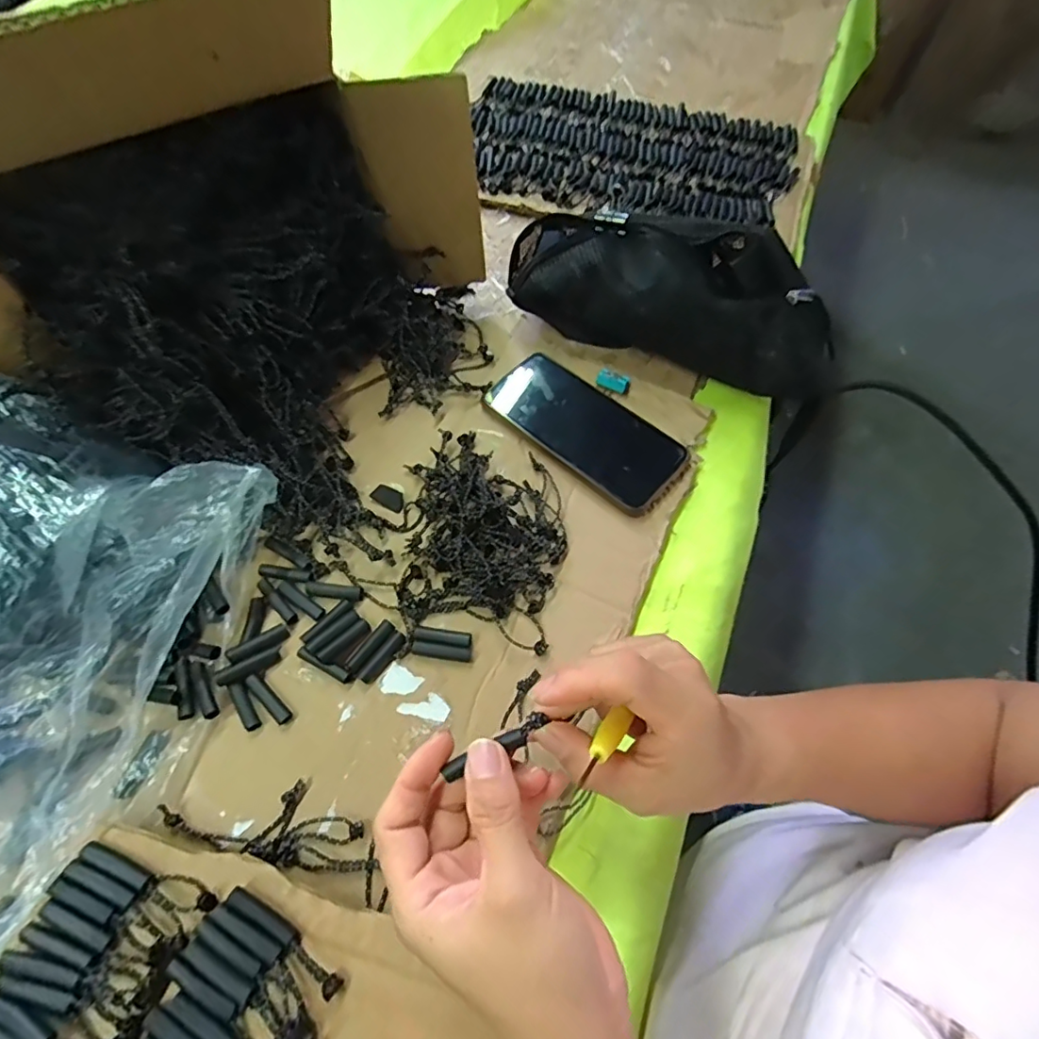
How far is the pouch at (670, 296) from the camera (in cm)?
45.2
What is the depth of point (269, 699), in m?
0.330
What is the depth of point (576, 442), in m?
0.431
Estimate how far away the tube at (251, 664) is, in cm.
33.9
